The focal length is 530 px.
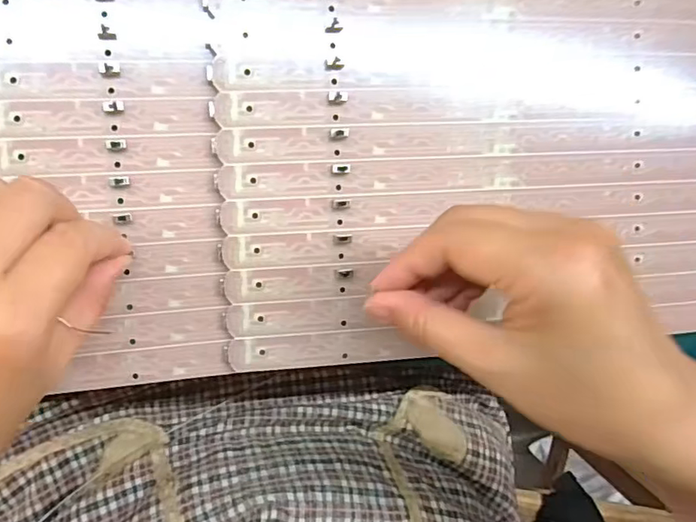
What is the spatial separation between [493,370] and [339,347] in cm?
8.4

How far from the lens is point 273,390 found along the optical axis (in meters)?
0.39

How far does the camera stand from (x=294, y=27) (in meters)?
0.26

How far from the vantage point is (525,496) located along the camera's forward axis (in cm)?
61.0

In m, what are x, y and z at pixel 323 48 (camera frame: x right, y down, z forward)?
(-0.014, -0.104, 0.261)

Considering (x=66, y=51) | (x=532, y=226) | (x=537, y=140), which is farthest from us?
(x=537, y=140)

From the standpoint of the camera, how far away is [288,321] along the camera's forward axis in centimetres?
26.5

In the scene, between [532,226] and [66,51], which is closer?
[532,226]

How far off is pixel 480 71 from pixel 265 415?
24.4 cm

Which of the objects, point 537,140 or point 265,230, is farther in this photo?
point 537,140

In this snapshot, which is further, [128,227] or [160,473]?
[160,473]

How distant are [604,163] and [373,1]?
0.500 feet

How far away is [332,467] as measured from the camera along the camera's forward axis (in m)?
0.33

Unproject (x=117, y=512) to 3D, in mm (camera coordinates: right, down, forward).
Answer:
(-142, 155, 307)

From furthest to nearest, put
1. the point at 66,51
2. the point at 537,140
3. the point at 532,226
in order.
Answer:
the point at 537,140 → the point at 66,51 → the point at 532,226

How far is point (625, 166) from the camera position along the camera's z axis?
0.31 meters

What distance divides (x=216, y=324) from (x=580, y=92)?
0.23m

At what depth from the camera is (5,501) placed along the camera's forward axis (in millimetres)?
320

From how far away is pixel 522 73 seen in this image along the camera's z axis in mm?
289

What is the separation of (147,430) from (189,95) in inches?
9.05

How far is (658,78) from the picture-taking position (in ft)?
1.04

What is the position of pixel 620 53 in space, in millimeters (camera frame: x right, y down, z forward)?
(142, -110, 306)

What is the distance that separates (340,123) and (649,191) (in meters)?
0.18
